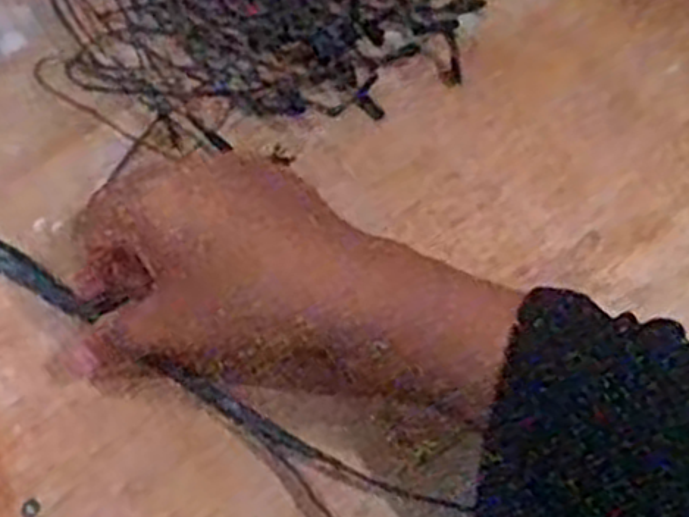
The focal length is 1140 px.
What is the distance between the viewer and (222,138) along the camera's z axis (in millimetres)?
501

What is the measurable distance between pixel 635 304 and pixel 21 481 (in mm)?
252

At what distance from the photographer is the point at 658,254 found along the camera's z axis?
474mm

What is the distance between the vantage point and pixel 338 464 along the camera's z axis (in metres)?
0.433

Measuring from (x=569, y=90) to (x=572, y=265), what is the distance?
0.293 feet

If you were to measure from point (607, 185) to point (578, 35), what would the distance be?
8.3 cm

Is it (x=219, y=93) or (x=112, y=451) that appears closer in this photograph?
(x=112, y=451)

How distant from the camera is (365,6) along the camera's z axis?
528 millimetres

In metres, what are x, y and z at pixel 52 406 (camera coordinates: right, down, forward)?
(-0.114, 0.058, 0.448)

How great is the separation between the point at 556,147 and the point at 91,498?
0.245 meters

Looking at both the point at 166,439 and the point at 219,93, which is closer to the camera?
the point at 166,439

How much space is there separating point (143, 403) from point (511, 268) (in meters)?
0.161

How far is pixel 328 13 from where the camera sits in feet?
1.721

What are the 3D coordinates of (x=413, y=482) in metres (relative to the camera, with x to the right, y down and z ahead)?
(0.026, 0.085, 0.427)

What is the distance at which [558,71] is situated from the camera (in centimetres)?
52.1

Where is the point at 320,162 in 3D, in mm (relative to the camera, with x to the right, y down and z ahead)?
(-10, -42, 497)

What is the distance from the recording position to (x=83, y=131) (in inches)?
19.89

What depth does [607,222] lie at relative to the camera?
1.582ft

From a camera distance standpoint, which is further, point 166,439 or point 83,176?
point 83,176

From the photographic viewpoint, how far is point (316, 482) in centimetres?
43.1

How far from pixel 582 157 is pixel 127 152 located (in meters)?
0.198
